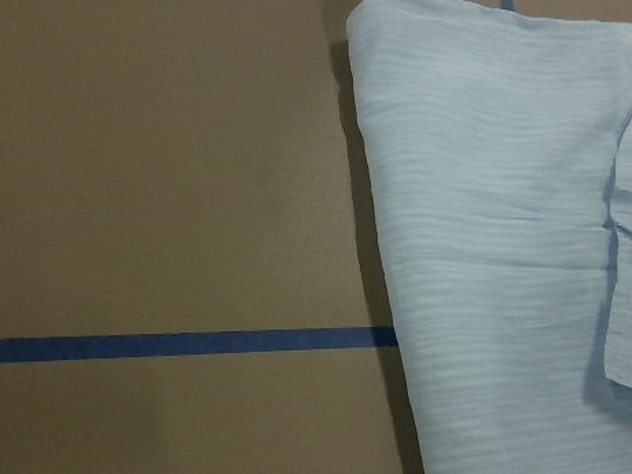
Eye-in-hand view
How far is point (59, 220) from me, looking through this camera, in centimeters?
It's about 28.1 cm away.
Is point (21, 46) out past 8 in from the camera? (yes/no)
Yes.
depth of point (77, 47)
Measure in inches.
Point (77, 47) sits about 12.5 in away.
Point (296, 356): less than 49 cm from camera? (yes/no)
Yes.
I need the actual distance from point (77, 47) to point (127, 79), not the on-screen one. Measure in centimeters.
Best guess: 2.8 cm.
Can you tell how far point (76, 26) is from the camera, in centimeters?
Maybe 32.2 cm.
